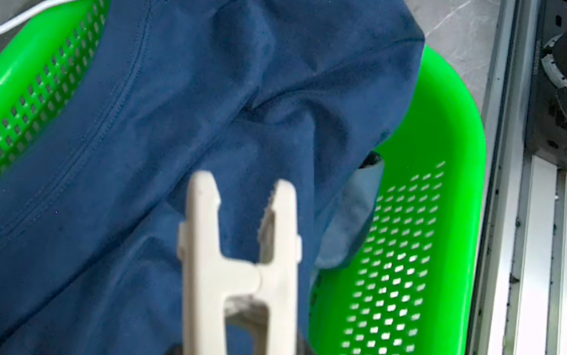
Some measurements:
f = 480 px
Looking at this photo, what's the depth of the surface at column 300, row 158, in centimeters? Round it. 26 centimeters
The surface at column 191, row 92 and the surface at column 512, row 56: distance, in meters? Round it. 0.35 meters
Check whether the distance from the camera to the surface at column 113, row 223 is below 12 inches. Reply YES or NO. YES
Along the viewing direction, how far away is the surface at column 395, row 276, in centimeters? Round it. 29 centimeters
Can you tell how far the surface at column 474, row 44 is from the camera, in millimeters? 468 millimeters
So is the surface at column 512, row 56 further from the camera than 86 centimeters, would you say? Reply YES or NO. NO
